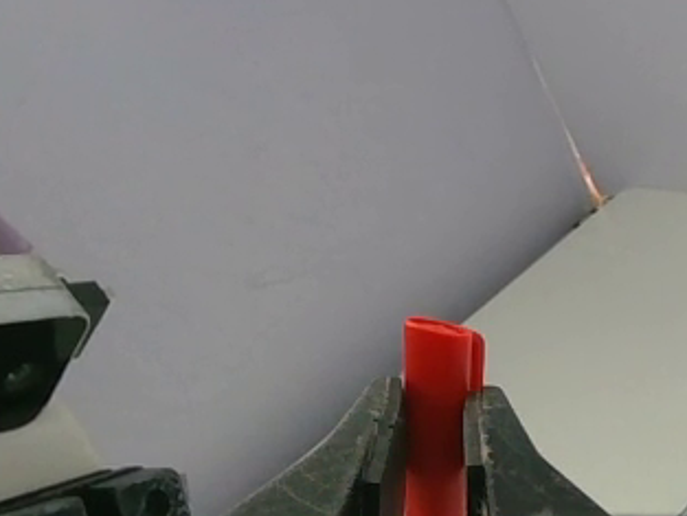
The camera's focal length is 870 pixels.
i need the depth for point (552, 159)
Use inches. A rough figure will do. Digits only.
38
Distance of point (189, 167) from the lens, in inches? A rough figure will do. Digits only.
31
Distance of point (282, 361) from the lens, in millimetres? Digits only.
843
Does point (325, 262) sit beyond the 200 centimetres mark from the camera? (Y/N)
N
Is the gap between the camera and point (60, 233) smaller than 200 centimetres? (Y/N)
Y
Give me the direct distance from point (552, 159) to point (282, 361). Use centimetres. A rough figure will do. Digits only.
38
